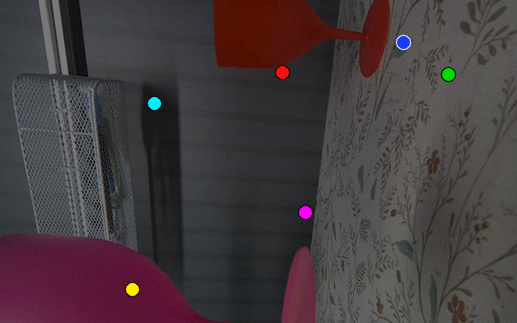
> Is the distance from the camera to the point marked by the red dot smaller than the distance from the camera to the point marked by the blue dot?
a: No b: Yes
a
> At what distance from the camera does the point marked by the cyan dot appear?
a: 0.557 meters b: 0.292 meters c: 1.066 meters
a
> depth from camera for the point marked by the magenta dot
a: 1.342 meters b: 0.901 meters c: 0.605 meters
c
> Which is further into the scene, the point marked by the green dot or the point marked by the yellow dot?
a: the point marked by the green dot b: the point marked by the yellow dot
a
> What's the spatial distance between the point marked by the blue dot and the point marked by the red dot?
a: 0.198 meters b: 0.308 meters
b
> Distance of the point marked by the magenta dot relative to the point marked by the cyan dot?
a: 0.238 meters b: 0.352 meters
b
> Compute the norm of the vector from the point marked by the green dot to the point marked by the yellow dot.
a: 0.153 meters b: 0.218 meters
b
